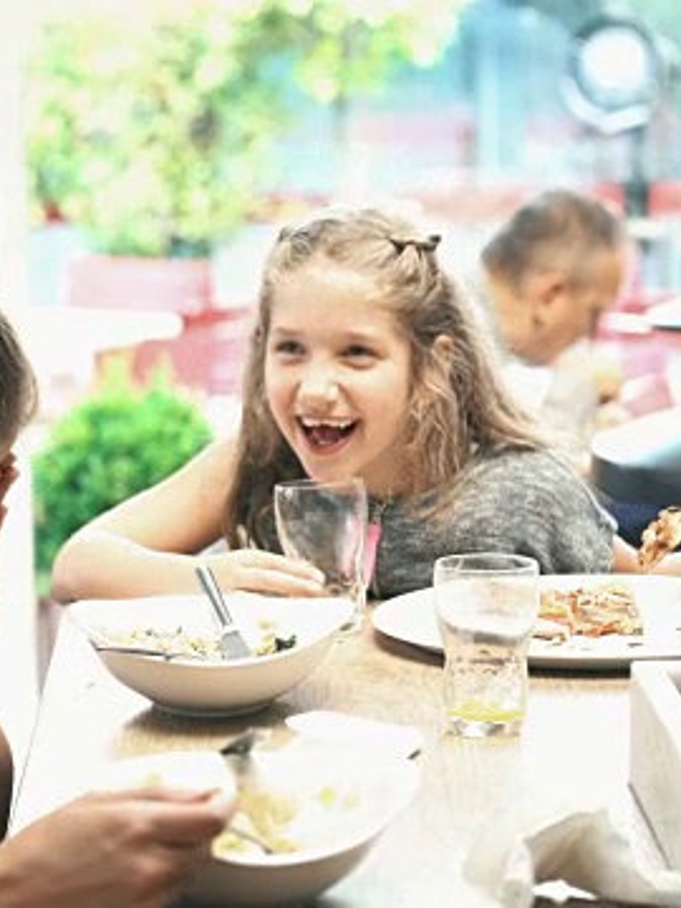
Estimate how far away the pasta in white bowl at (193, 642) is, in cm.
179.9
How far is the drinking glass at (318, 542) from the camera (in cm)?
200.8
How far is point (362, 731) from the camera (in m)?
1.60
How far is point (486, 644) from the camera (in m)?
1.66
